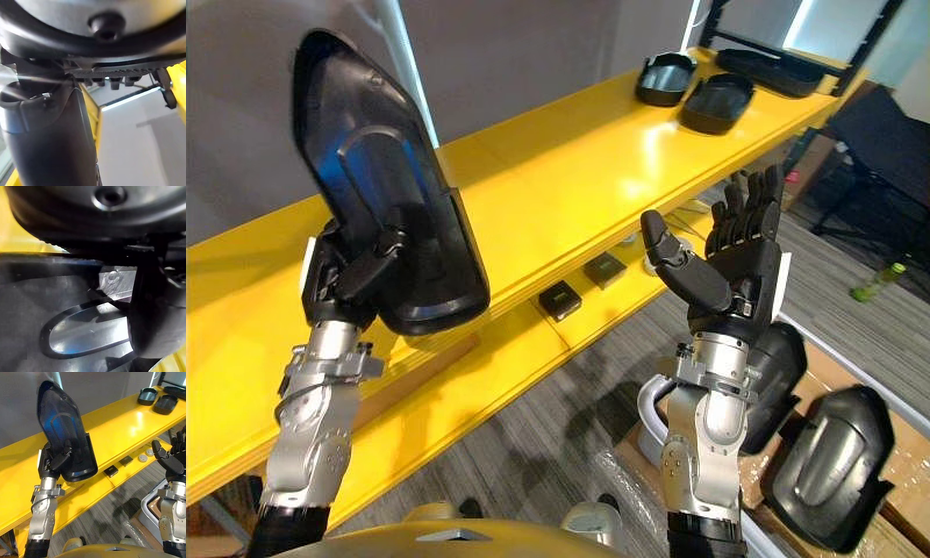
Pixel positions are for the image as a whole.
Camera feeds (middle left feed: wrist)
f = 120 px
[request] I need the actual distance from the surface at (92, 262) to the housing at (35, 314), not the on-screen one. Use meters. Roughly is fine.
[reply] 0.07m
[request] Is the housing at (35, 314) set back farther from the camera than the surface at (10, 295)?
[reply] yep
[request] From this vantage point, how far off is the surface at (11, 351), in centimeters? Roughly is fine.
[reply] 11cm
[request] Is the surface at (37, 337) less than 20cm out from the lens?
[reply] yep
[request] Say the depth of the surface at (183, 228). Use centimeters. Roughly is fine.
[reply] 4cm
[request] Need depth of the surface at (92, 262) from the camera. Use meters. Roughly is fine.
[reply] 0.08m
